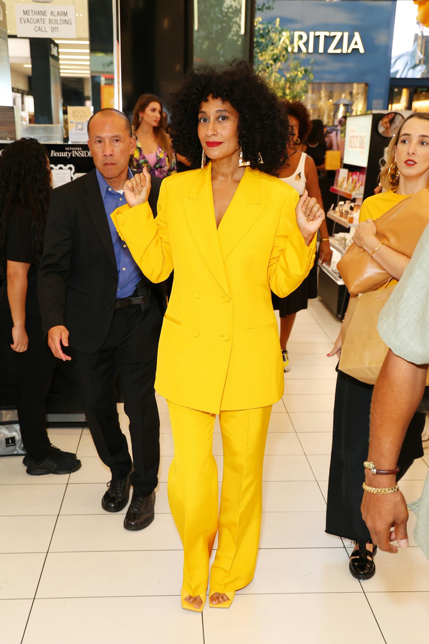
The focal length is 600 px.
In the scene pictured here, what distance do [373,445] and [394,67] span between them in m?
15.7

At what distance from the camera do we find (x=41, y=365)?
325 centimetres

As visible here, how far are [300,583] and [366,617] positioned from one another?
0.98 ft

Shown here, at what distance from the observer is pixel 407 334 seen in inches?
46.4

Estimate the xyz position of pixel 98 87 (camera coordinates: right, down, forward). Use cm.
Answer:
(-77, -155, 399)

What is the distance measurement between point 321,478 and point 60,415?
5.75ft

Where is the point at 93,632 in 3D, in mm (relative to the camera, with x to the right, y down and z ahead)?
(-446, 1149, 2225)

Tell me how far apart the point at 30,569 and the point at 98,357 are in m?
0.95

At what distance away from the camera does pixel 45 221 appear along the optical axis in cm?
301

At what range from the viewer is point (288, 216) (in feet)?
6.84

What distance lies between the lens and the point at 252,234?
2.04m

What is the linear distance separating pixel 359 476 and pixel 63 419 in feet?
7.11

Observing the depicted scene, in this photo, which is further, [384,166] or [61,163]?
[61,163]

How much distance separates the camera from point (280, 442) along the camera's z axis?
3.79m

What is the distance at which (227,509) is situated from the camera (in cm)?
233

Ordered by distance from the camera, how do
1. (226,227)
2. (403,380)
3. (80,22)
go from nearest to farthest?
(403,380), (226,227), (80,22)

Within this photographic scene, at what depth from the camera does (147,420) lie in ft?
9.46

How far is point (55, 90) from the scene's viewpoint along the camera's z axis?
3979 millimetres

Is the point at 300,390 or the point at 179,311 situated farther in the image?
the point at 300,390

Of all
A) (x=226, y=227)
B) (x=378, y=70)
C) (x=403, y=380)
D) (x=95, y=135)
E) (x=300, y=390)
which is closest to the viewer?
(x=403, y=380)

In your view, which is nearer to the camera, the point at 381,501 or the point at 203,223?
the point at 381,501

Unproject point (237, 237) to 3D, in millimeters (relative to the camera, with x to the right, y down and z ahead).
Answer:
(76, -288, 2045)

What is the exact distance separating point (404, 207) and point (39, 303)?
5.49ft
